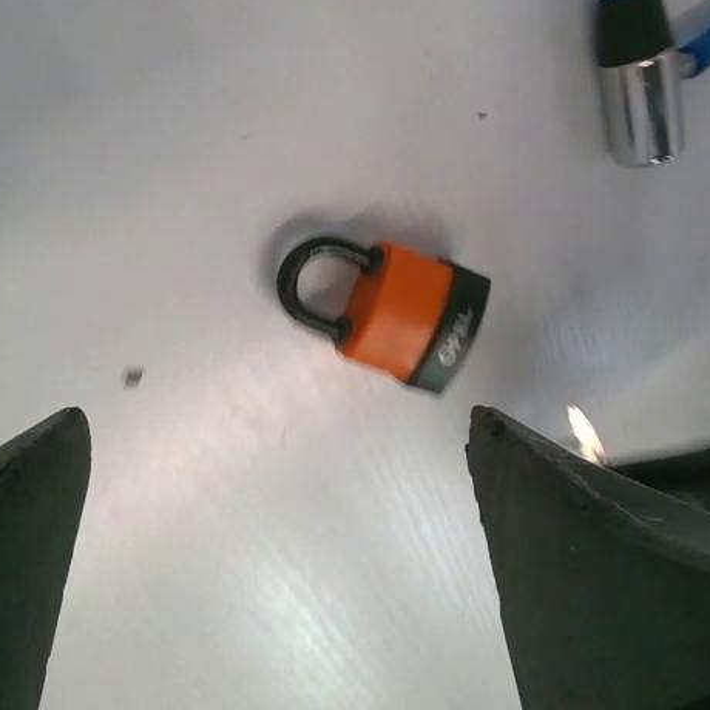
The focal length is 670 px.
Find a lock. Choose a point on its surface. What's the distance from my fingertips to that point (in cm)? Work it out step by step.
Where the fingertips would meet: at (280, 421), depth ~ 14.9 cm
Lock: at (405, 327), depth ~ 21.8 cm
Forward = object depth - fingertip depth = 21.8 - 14.9 = 6.9 cm
Right of the fingertips ~ 4.0 cm
Down from the fingertips ~ -2.2 cm
Straight-line distance = sqrt(forward**2 + right**2 + down**2) = sqrt(6.9**2 + 4.0**2 + (-2.2)**2) = 8.3 cm
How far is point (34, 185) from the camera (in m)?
0.18
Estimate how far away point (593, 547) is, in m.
0.09
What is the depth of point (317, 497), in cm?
25.1
